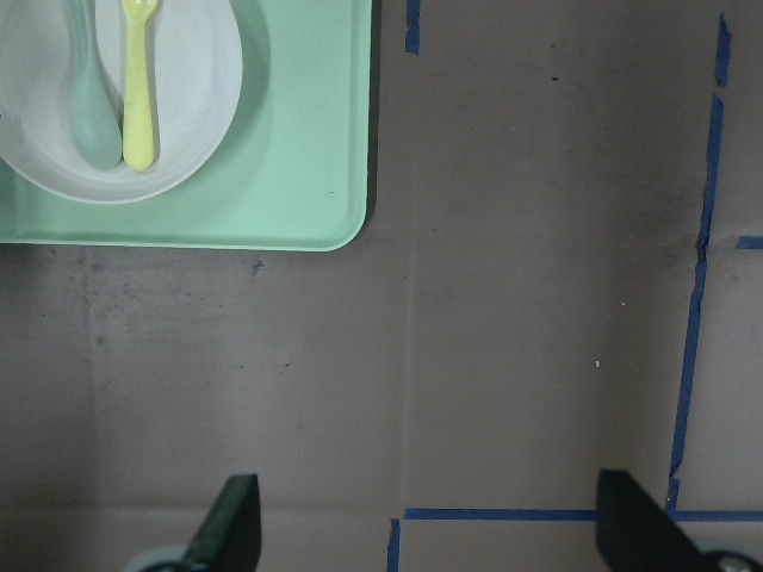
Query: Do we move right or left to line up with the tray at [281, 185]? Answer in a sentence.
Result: The answer is left.
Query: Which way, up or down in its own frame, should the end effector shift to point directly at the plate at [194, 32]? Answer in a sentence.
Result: Go up.
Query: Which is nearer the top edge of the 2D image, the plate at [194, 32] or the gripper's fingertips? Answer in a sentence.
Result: The plate at [194, 32] is nearer the top of the 2D image than the gripper's fingertips.
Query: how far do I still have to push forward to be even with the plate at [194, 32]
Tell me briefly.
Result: Estimated 264 millimetres.
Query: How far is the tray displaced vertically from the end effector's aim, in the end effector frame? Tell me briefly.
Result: Looks like 108 millimetres up.
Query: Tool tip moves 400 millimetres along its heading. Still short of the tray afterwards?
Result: no
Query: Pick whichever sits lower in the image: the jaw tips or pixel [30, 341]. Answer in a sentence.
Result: The jaw tips are lower in the image.
